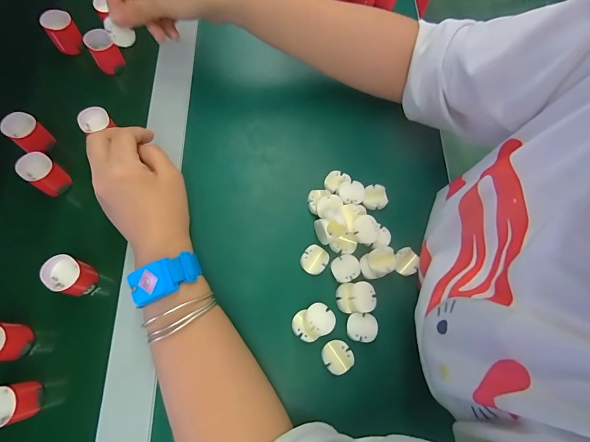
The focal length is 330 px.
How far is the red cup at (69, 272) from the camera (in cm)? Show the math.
Opposite edges: (39, 275), (99, 275)
Physical size ≈ 5.3 cm
Size in the image = 99 - 39 = 60 px
Distance from the camera = focal length · physical size / size in the image = 330 · 5.3 / 60 = 29.1 cm
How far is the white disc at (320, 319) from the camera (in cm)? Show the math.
Opposite edges: (308, 307), (332, 331)
Physical size ≈ 3.1 cm
Size in the image = √((332 - 308)² + (331 - 307)²) = 34 px
Distance from the camera = focal length · physical size / size in the image = 330 · 3.1 / 34 = 30.1 cm
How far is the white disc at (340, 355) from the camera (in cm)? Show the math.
Opposite edges: (327, 342), (347, 371)
Physical size ≈ 3.1 cm
Size in the image = √((347 - 327)² + (371 - 342)²) = 35 px
Distance from the camera = focal length · physical size / size in the image = 330 · 3.1 / 35 = 29.2 cm
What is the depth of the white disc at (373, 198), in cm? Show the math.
Opposite edges: (376, 184), (376, 210)
Physical size ≈ 2.7 cm
Size in the image = 210 - 184 = 26 px
Distance from the camera = focal length · physical size / size in the image = 330 · 2.7 / 26 = 34.3 cm
